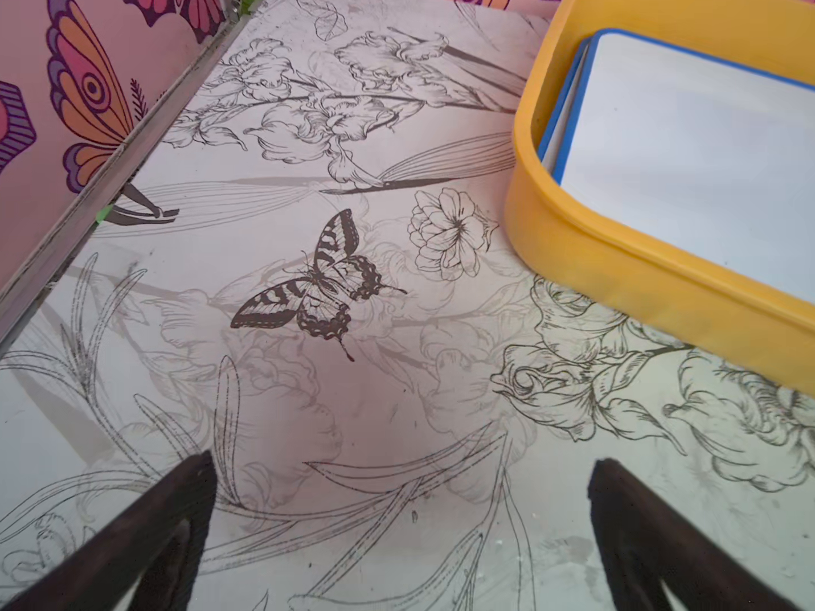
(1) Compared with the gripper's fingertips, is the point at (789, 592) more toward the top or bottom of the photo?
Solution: bottom
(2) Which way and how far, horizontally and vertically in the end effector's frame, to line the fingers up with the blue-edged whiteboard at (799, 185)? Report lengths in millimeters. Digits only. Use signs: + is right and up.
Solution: [234, 24]
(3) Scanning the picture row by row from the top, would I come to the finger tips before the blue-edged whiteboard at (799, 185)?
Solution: no
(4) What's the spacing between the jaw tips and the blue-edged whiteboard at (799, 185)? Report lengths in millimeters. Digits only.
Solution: 284
